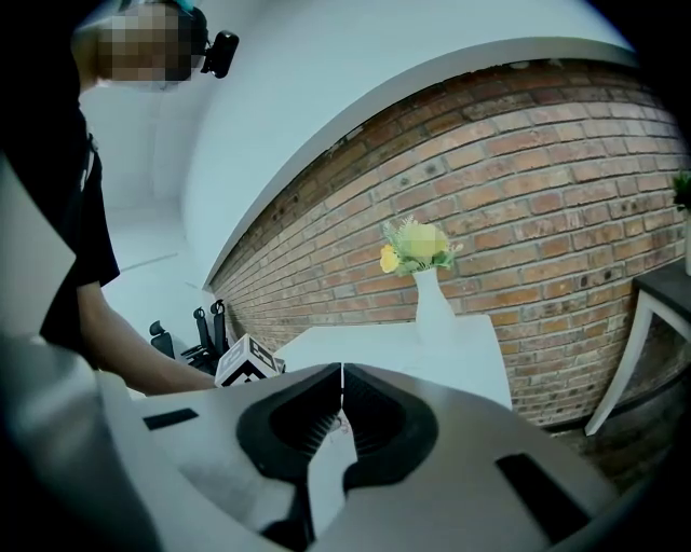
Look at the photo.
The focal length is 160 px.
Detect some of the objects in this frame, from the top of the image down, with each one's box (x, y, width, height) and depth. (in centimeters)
1. yellow flower bouquet: [380, 217, 82, 59], 32.5 cm
2. white vase: [412, 268, 46, 79], 34.2 cm
3. black office chair: [209, 300, 21, 57], 143.4 cm

